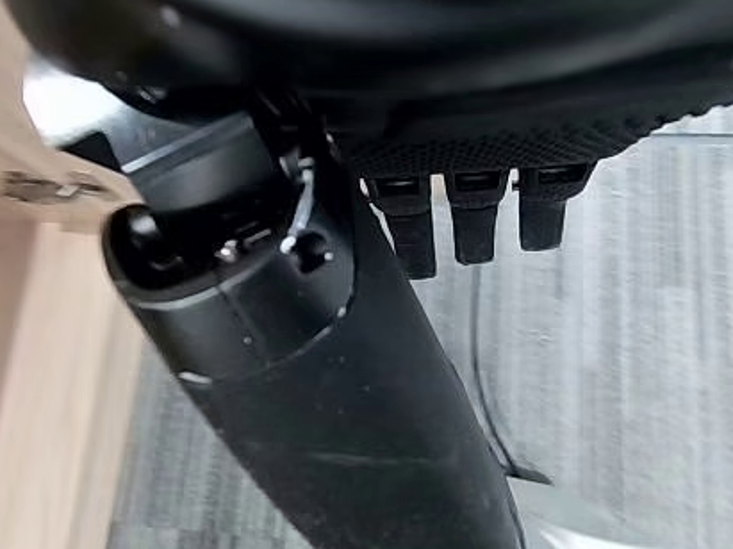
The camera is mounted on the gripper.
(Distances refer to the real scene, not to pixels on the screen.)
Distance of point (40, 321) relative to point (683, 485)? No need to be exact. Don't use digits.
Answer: sixty-seven centimetres
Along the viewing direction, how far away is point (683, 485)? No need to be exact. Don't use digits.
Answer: forty-eight centimetres
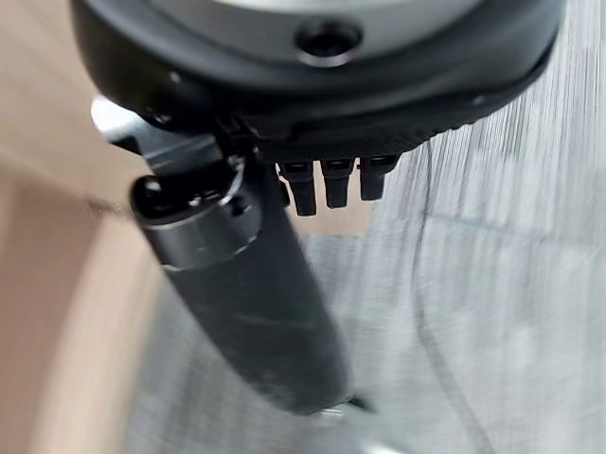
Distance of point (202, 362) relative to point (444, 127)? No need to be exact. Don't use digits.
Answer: fifty-nine centimetres
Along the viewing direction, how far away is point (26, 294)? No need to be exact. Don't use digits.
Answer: fifty-two centimetres
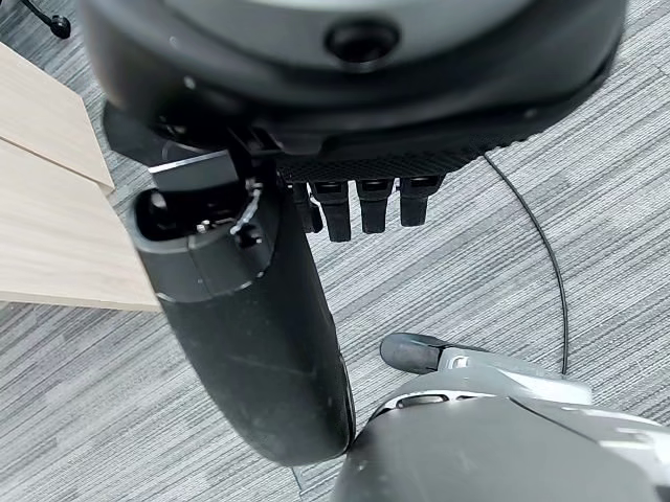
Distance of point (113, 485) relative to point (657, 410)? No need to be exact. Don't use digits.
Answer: one hundred three centimetres
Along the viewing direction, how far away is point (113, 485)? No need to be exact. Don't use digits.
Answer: sixty-seven centimetres
